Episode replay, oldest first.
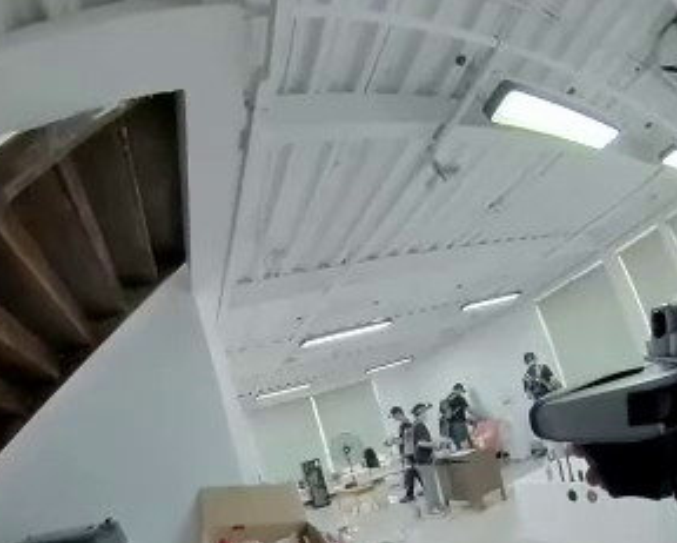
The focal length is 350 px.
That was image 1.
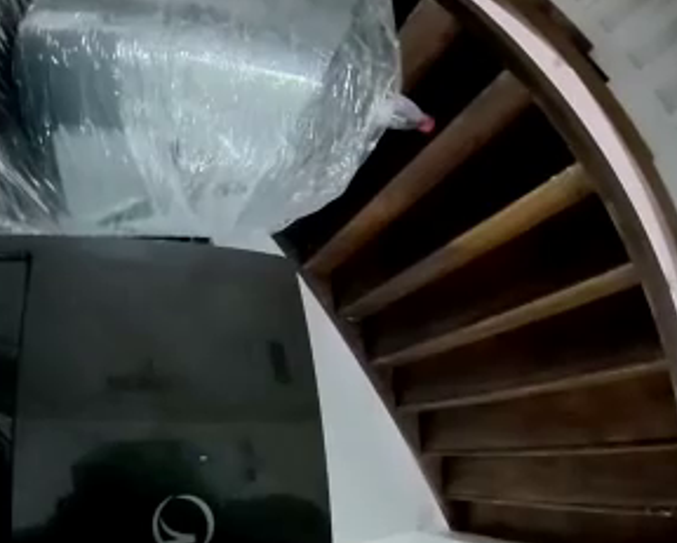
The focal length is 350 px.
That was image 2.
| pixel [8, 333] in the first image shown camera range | 0.97 m |
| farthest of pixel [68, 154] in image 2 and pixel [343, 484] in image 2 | pixel [343, 484] in image 2 |
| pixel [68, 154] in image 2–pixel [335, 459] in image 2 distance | 1.60 m |
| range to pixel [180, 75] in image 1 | 1.02 m |
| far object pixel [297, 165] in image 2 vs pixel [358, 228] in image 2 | pixel [358, 228] in image 2 |
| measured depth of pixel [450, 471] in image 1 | 4.80 m |
